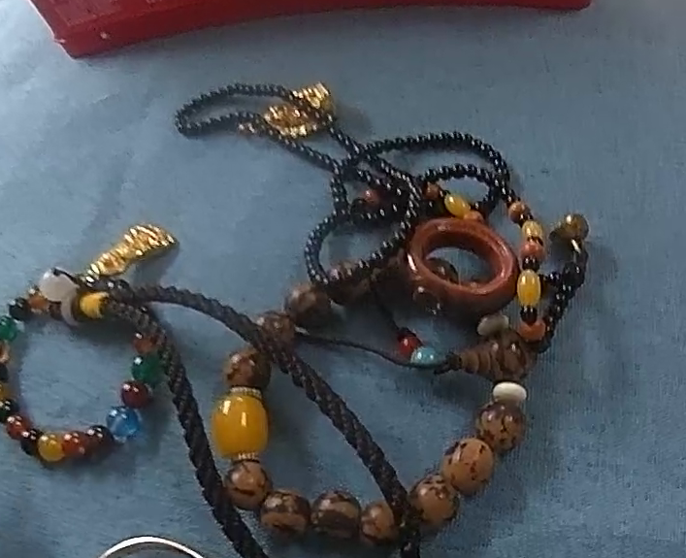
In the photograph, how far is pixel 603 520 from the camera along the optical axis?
0.116 metres

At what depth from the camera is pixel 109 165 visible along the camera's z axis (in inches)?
8.26

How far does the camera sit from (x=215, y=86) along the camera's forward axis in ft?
0.730

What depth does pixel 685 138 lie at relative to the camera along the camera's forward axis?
0.172m

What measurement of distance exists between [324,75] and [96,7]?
117mm

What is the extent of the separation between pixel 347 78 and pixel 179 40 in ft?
0.297

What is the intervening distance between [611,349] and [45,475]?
0.155 meters

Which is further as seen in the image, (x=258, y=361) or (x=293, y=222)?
(x=293, y=222)

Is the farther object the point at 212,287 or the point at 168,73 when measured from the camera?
the point at 168,73

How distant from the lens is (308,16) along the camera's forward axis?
0.239m

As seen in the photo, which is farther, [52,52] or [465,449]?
[52,52]

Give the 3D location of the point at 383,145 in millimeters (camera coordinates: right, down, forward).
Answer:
(13, -42, 181)

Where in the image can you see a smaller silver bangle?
(130,546)

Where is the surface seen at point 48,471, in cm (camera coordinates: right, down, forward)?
(-8.2, 5.1, 14.5)

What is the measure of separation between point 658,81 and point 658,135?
0.032m

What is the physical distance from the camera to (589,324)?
143 millimetres

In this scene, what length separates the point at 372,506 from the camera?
0.120 meters

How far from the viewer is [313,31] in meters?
0.232
